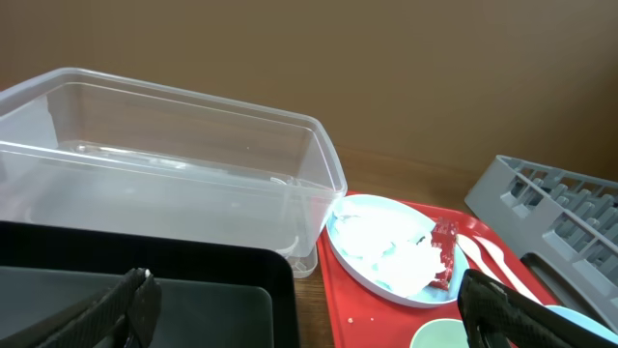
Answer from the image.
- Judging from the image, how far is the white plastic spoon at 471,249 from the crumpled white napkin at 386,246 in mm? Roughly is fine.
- Just about 147mm.
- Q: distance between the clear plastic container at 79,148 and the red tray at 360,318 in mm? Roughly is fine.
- That's roughly 388mm.
